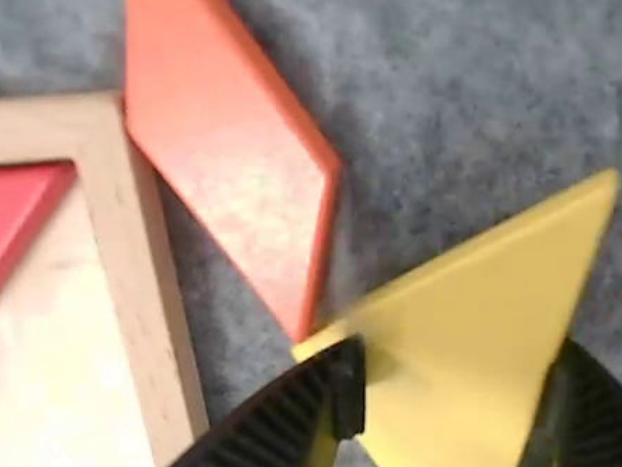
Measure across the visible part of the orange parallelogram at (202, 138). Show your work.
Real span ≈ 2.6 cm
Opposite edges: (158, 171), (283, 79)
Apparent span = √((283 - 158)² + (171 - 79)²) = 155 px
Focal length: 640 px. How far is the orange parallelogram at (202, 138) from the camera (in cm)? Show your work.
Depth = focal length × real span / apparent span = 640 × 2.6 / 155 = 10.7 cm
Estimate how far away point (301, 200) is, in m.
0.108
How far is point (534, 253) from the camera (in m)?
0.105
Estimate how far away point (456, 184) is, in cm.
11.4
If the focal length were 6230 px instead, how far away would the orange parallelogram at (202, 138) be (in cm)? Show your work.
Depth = focal length × real span / apparent span = 6230 × 2.6 / 155 = 104.5 cm
